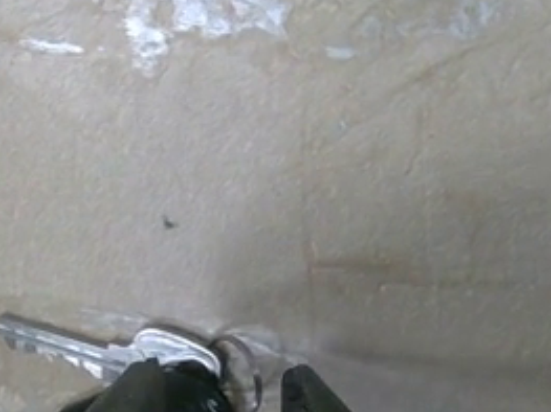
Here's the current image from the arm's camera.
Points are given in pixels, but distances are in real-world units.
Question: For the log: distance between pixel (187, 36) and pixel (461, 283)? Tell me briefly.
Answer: Pixel (461, 283) lies at a distance from pixel (187, 36) of about 6.5cm.

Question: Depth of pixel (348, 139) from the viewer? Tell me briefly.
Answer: Pixel (348, 139) lies at roughly 14.4cm from the camera.

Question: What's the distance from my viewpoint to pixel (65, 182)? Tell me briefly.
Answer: The estimated depth of pixel (65, 182) from the camera is 16.2cm.

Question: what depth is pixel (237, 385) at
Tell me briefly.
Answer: Pixel (237, 385) is at a depth of 16.5cm.

